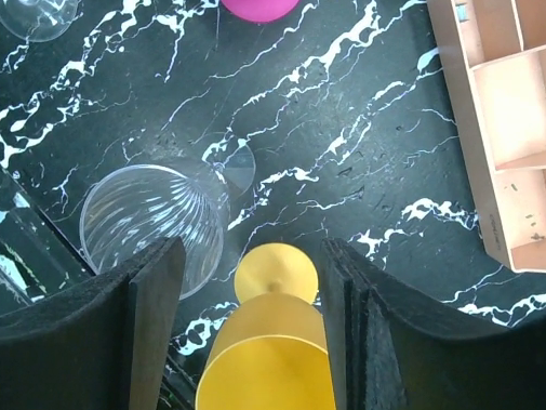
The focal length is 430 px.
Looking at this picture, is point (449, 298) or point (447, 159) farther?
point (449, 298)

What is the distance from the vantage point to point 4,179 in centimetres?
36.4

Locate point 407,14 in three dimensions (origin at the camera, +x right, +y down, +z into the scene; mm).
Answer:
(107, -152, 334)

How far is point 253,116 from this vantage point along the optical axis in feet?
1.151

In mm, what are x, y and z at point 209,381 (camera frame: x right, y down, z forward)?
(-34, 94, 227)

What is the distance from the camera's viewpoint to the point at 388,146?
35.6 centimetres

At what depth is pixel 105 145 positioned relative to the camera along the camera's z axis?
35.6cm

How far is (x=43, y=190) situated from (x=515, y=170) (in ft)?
1.245

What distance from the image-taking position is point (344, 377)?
0.109m

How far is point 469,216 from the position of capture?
36.8 cm

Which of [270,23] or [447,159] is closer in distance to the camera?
[270,23]

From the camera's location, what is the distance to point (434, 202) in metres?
0.365

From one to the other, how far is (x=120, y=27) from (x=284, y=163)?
0.566 feet

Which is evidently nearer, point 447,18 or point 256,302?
point 256,302

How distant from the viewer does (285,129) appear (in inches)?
13.90

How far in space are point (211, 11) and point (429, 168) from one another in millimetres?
221

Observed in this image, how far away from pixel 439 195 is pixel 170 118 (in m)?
0.237

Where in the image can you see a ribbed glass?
(156,220)
